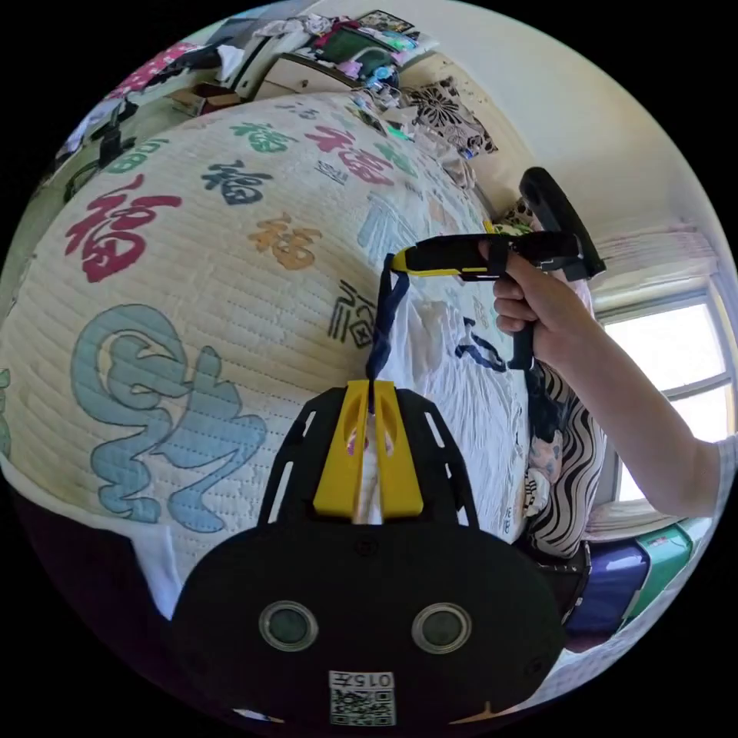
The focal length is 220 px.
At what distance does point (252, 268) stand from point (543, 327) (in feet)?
0.81

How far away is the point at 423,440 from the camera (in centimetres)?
8.2

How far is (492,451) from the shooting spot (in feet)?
1.22

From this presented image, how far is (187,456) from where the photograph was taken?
0.333 feet

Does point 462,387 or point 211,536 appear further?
point 462,387

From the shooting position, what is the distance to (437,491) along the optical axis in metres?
0.06

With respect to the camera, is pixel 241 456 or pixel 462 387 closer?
pixel 241 456

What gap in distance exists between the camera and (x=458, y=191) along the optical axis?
0.71 meters

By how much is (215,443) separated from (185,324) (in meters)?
0.08

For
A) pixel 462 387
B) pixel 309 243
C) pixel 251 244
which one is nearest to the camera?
pixel 251 244

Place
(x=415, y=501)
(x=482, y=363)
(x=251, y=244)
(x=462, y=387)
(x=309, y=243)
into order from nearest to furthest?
(x=415, y=501) < (x=251, y=244) < (x=309, y=243) < (x=462, y=387) < (x=482, y=363)

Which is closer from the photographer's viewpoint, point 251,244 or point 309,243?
point 251,244

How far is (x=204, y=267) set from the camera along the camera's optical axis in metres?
0.12

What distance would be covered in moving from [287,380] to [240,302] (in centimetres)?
6.9

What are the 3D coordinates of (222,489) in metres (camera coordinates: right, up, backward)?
(-0.101, -0.075, -0.112)

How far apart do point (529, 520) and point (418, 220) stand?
109.9 cm

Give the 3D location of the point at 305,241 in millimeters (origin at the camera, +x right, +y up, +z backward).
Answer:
(-63, 128, -174)

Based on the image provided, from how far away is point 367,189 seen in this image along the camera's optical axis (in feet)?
0.83

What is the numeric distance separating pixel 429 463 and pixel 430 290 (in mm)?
298

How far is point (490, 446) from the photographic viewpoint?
1.204 ft

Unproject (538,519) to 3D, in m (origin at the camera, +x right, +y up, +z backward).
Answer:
(0.652, -0.556, -0.579)

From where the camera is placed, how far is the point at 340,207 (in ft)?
0.69

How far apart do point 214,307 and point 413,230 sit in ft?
1.10
